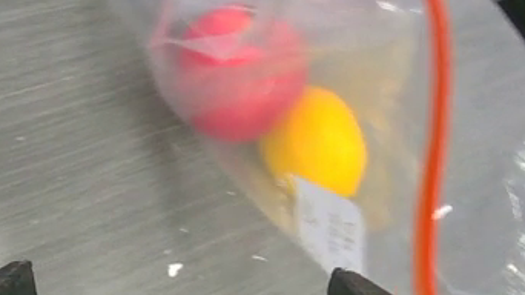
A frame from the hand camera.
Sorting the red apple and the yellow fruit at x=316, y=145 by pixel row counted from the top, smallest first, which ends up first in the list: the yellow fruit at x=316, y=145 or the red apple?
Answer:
the red apple
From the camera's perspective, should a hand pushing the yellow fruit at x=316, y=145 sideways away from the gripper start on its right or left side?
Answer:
left
